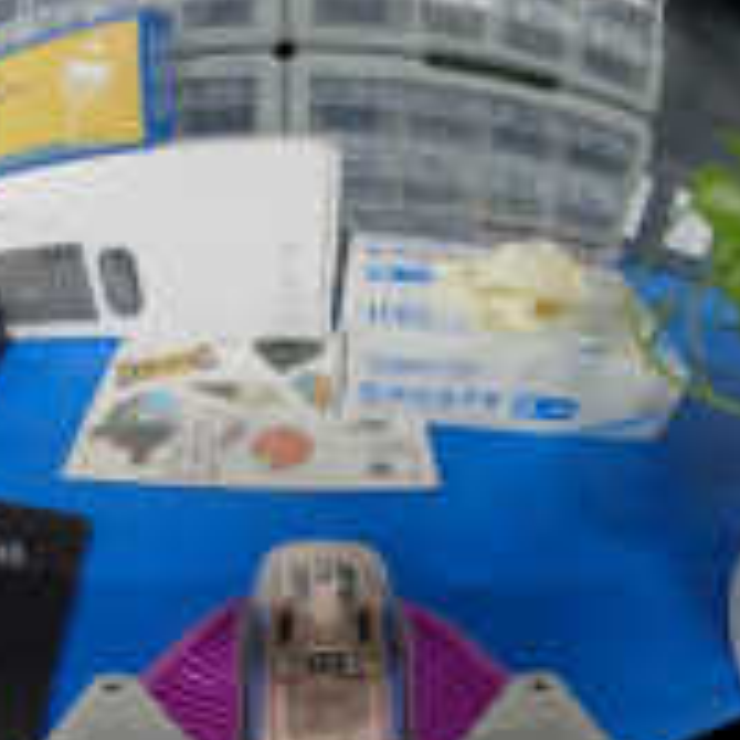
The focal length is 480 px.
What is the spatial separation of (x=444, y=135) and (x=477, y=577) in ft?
0.950

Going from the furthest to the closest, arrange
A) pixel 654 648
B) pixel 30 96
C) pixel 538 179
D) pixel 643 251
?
pixel 643 251
pixel 538 179
pixel 30 96
pixel 654 648

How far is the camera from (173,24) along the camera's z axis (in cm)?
24.7

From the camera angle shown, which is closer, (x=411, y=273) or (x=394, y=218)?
(x=411, y=273)

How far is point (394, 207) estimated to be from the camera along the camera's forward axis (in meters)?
0.356

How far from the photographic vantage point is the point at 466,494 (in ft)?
0.825

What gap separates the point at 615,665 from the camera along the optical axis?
17.4cm

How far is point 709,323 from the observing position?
0.470 metres

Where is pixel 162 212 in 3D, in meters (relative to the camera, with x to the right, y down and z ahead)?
(-0.127, -0.102, 0.273)

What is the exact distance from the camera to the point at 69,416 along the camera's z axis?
10.44 inches

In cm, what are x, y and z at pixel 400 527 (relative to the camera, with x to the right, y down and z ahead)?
(1.6, 7.7, 23.1)

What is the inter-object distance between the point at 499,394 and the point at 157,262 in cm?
23.3

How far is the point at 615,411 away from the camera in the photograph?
281mm

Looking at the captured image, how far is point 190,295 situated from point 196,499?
0.484 feet

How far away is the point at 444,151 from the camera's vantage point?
32.9 centimetres

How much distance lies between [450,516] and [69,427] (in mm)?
233

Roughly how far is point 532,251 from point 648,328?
106 mm

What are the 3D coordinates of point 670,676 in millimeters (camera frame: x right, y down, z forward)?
(158, 145, 166)

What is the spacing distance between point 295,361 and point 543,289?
167mm

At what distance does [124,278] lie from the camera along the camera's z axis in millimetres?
299

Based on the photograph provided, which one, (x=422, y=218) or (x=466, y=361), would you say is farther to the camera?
(x=422, y=218)

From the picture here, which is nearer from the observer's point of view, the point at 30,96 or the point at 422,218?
the point at 30,96

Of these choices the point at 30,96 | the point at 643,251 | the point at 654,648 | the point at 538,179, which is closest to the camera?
the point at 654,648
